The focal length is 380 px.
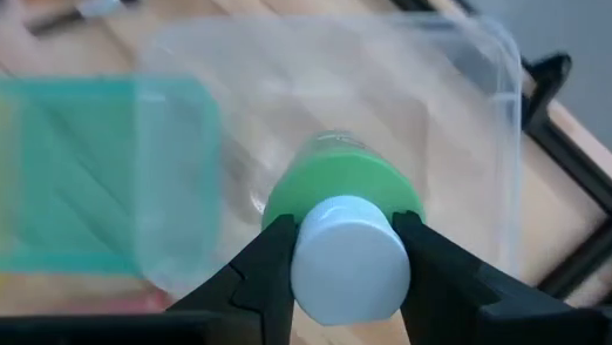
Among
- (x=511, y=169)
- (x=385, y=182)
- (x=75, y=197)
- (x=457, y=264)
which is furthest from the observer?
(x=75, y=197)

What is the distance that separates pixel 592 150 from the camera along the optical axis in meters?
0.362

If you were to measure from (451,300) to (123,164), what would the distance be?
422mm

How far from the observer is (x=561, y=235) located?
0.377m

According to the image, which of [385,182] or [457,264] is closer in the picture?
[457,264]

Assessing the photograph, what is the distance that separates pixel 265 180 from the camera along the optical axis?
40.8cm

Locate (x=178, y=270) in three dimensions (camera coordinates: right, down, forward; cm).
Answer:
(-13.3, 10.2, 40.3)

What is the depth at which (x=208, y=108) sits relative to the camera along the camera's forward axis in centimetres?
41.3

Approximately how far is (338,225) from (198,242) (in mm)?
361

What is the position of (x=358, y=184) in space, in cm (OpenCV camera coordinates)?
(1.5, 0.3, 10.8)

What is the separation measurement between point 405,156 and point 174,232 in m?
0.260

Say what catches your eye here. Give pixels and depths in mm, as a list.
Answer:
- white cap (344, 259): 85 mm

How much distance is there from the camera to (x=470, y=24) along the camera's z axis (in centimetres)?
23.8

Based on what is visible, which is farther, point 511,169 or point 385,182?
point 511,169

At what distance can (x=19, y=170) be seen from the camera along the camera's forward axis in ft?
1.434

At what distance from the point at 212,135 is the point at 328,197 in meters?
0.327

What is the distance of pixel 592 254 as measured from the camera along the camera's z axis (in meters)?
0.359

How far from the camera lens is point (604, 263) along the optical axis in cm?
35.6
